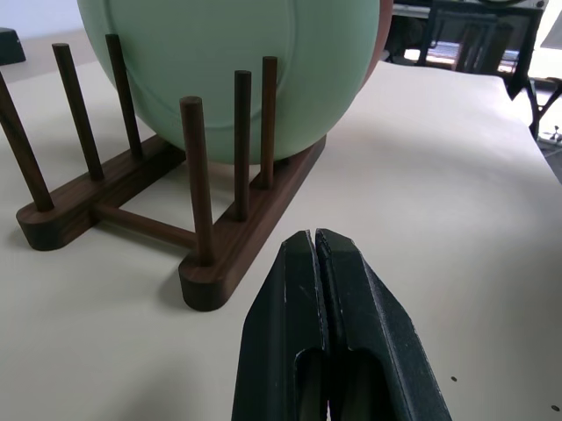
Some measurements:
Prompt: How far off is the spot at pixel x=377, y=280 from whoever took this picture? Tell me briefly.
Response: Looks like 0.076 m.

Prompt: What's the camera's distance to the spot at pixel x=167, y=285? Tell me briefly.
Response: Maybe 0.177 m.

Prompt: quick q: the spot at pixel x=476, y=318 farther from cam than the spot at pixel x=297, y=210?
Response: No

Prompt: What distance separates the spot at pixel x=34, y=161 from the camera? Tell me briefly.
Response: About 0.179 m.

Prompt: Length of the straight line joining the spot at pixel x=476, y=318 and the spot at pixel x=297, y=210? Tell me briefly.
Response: About 0.121 m apart.

